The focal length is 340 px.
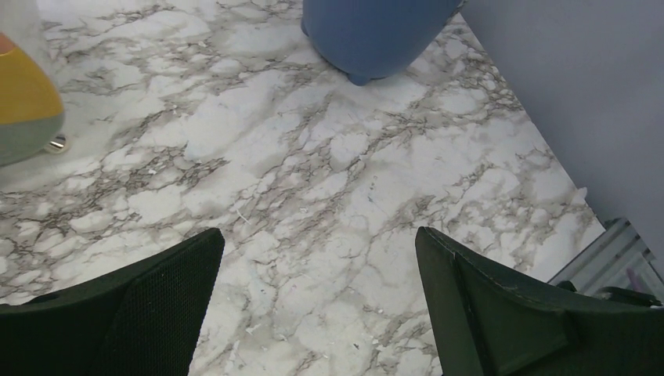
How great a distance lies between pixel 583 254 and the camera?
583 millimetres

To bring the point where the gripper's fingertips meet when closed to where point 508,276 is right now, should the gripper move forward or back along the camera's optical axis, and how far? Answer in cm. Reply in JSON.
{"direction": "back", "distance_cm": 5.8}

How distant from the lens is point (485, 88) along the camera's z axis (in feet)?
2.100

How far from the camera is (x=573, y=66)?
59.5 centimetres

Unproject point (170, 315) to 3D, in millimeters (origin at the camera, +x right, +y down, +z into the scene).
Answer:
(-48, 36, 99)

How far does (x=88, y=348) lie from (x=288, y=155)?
16.38 inches

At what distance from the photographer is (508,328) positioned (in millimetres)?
76

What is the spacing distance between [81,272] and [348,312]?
11.95 inches

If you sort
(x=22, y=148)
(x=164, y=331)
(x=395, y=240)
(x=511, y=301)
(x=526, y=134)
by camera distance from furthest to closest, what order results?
(x=526, y=134), (x=395, y=240), (x=22, y=148), (x=164, y=331), (x=511, y=301)

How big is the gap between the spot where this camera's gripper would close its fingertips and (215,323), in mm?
294

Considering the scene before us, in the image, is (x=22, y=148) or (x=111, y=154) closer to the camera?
(x=22, y=148)

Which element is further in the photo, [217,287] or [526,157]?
[526,157]

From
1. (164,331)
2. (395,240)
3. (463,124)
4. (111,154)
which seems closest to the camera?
(164,331)

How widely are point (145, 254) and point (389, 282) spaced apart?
0.303 metres

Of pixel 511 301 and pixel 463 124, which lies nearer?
pixel 511 301

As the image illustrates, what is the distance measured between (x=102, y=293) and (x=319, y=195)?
394mm

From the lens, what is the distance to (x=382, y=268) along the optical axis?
0.463 metres

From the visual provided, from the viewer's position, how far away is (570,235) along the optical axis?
1.932 feet

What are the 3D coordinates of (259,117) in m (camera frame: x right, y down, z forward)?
(-0.106, -0.105, 0.478)

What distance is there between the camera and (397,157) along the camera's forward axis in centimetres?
52.9

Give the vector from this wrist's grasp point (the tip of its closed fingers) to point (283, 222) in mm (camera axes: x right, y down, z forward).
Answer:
(-59, 21, 292)

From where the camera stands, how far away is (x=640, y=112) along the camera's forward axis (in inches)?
21.54

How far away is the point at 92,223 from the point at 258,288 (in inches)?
7.77

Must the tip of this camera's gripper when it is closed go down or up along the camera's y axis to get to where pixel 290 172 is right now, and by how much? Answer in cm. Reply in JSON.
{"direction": "up", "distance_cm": 4.5}

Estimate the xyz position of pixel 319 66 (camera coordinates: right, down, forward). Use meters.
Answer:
(-0.026, -0.199, 0.538)

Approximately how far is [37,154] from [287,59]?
1.119 ft

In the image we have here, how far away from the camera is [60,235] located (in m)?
0.362
